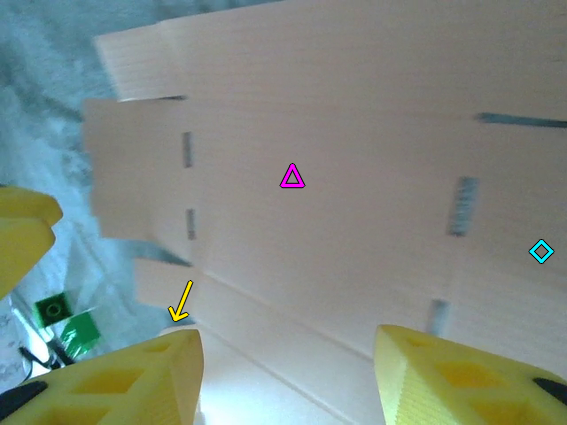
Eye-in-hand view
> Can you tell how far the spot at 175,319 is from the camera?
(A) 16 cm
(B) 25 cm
B
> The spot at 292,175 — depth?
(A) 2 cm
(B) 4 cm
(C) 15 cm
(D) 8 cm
C
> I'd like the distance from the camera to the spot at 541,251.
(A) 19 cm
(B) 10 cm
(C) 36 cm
B
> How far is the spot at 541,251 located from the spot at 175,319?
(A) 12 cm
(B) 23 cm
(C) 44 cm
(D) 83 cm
B
